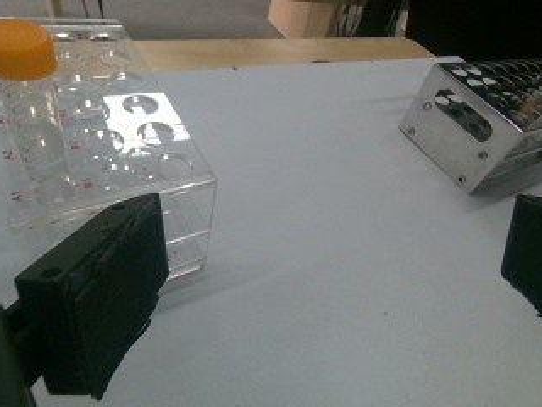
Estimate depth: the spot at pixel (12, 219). Roughly 0.136 m.
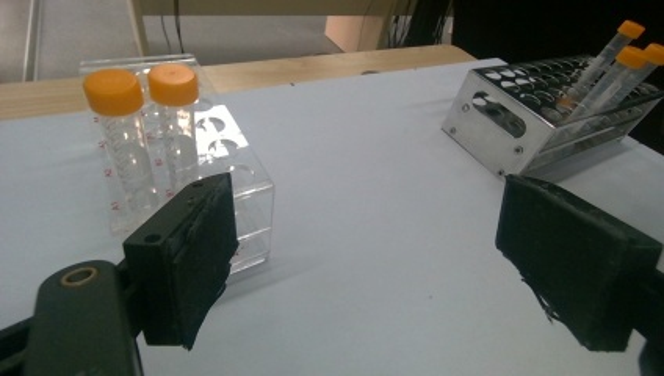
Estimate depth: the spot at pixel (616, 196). Roughly 0.358 m.
